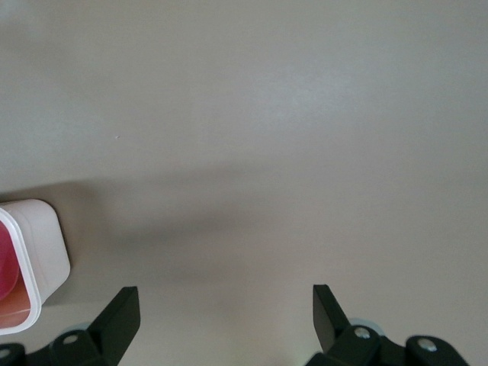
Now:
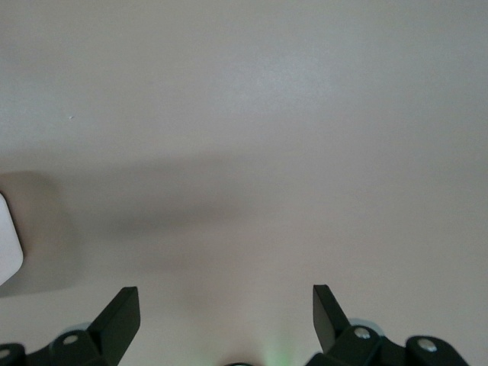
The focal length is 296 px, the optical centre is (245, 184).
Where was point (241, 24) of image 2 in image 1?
[277, 46]
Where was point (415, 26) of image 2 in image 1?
[450, 42]
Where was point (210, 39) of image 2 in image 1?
[247, 61]
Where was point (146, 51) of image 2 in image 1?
[187, 74]
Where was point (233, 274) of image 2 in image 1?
[267, 287]
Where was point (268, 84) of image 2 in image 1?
[302, 102]
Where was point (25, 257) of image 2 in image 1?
[72, 267]
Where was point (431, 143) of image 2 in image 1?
[469, 158]
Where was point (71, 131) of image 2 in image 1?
[116, 149]
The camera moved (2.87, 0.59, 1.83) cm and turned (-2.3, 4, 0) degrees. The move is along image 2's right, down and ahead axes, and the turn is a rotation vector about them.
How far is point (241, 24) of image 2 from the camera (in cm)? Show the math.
Same point in image 1: (277, 46)
Lens distortion: small
With the camera's turn undone = (277, 46) rotated by (2.3, -4, 0) degrees = (257, 32)
Disparity in x = 257 − 241 = 16 px
Pixels from centre = 257 − 245 = 12 px
Depth = (focal length × move right − pixels from centre × move ahead) / disparity = (296 × 2.87 − 12 × 1.83) / 16 = (849.52 − 21.96) / 16 = 827.56 / 16 = 51.7 cm
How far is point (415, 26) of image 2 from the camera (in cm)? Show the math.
Same point in image 1: (450, 42)
Lens distortion: small
With the camera's turn undone = (450, 42) rotated by (2.3, -4, 0) degrees = (424, 34)
Disparity in x = 424 − 415 = 9 px, too small to triangulate
Estimated depth ≈ 52.8 cm
